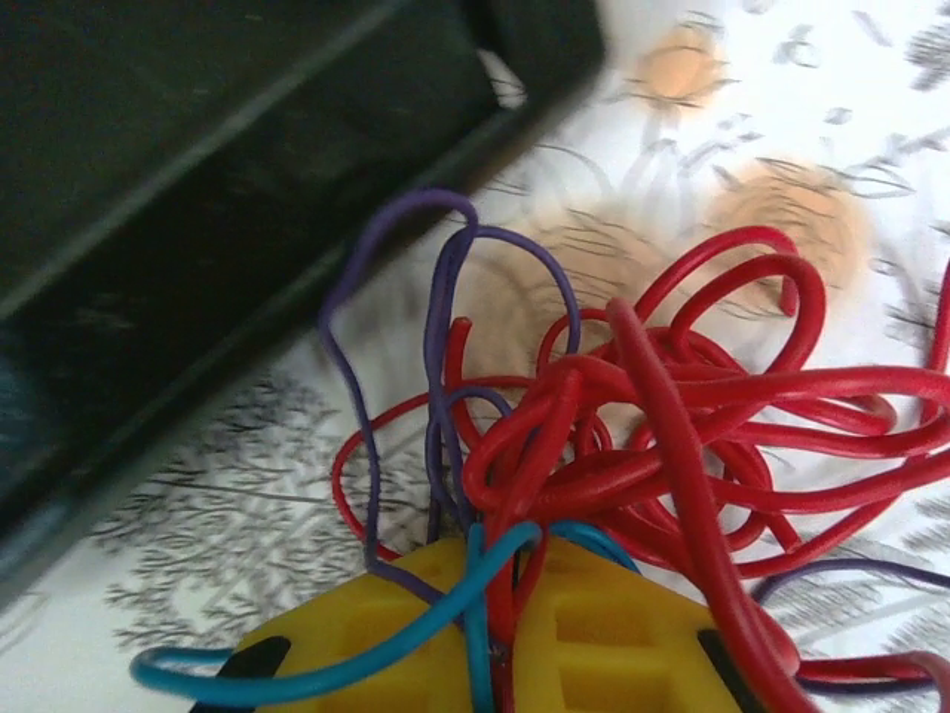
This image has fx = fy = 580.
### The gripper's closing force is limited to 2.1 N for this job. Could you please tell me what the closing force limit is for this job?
2.1 N

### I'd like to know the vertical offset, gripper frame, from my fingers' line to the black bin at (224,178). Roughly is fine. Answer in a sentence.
In the eye-in-hand camera, the up/down gap between the gripper's aim and the black bin at (224,178) is 6cm up.

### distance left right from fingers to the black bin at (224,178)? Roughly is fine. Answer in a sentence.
The lateral move that lines the hand up with the black bin at (224,178) is 3cm left.

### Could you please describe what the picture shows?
A tangle of red, purple and teal cords lies over a yellow gripper part, with a dark box-like object at the upper left and a white surface printed with dark sketchy patterns and orange spots behind.

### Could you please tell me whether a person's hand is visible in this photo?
No, none is visible.

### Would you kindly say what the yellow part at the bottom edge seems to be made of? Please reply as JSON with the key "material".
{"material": "plastic"}

